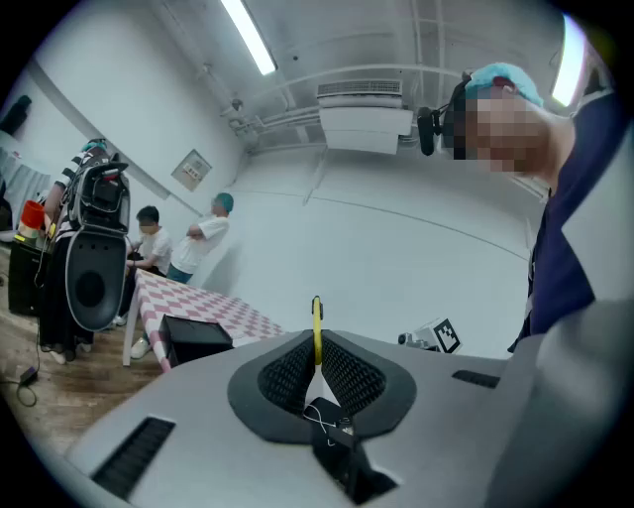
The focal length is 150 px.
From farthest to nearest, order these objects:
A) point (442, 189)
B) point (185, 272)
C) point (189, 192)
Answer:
point (189, 192) → point (442, 189) → point (185, 272)

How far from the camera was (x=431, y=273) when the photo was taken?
1026mm

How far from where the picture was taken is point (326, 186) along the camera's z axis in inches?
65.82

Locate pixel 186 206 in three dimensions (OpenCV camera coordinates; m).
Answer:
(-2.060, -0.764, 1.883)

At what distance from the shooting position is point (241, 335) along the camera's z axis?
0.649 meters

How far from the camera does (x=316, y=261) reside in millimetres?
1361

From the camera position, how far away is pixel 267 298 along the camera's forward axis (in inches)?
53.96

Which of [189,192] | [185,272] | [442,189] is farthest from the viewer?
[189,192]

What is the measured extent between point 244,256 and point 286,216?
2.231 feet

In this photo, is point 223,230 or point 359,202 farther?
point 359,202

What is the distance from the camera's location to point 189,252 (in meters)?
1.080

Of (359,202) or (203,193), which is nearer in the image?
(359,202)

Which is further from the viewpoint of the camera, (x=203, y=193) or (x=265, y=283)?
(x=203, y=193)

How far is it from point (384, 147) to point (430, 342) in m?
1.901

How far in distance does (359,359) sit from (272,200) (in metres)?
2.022

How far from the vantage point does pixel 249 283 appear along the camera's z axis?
1.495 m

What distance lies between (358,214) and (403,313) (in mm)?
962

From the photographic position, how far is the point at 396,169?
1.474 metres

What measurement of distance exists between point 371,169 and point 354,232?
895 mm

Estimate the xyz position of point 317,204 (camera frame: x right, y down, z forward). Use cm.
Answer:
(1.4, -55.0, 159.7)

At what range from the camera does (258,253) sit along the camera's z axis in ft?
5.250

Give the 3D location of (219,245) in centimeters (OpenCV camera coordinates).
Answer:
(-134.8, -12.9, 187.3)

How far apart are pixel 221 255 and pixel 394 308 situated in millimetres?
2035
